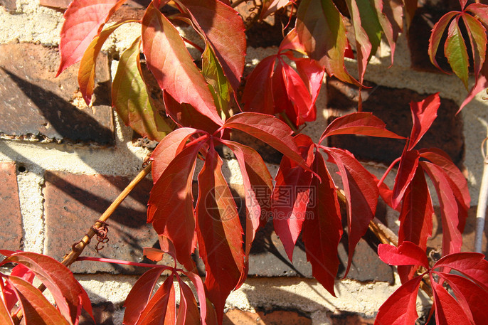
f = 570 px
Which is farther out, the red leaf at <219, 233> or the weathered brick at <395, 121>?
the weathered brick
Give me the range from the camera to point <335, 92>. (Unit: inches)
32.6 inches
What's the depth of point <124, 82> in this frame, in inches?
28.0 inches
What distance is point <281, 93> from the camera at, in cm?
75.2 centimeters
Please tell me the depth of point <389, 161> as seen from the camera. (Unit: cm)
83.5 centimeters
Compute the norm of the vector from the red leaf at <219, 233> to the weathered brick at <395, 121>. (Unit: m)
0.373 meters
